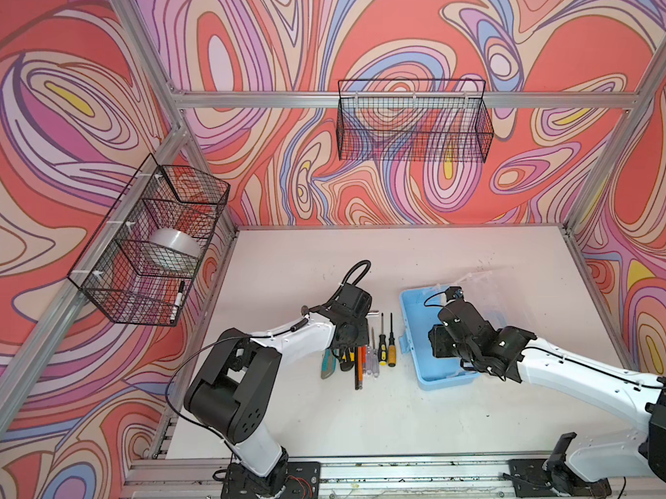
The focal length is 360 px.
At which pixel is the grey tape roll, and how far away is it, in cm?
(169, 250), 70.7 cm
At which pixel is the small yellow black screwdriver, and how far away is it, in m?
(382, 338), 0.957 m
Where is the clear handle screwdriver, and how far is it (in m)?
(372, 355), 0.925 m
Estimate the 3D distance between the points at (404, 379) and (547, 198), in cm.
77.7
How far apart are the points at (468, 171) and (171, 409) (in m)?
0.98
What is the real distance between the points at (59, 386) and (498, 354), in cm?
74.8
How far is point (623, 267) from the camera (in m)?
1.01
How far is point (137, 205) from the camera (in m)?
0.75
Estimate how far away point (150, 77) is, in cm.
85.2
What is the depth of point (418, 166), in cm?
111.4
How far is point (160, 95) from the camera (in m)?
0.89
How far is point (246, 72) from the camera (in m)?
0.89
